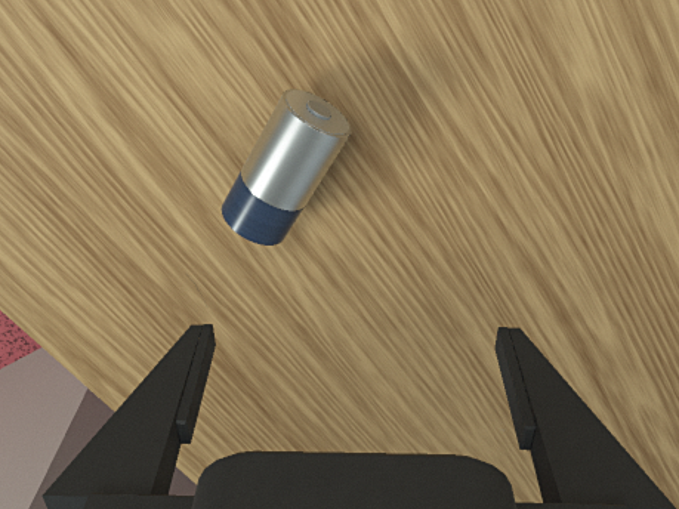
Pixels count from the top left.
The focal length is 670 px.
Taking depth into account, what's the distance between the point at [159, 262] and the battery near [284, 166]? 0.087m
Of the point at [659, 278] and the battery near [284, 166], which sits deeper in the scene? The point at [659, 278]
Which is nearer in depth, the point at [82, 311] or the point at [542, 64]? The point at [542, 64]
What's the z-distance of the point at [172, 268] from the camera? 0.275m
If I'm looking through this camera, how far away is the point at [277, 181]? 0.219m
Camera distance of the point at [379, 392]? 0.311m
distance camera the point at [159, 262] 0.274m
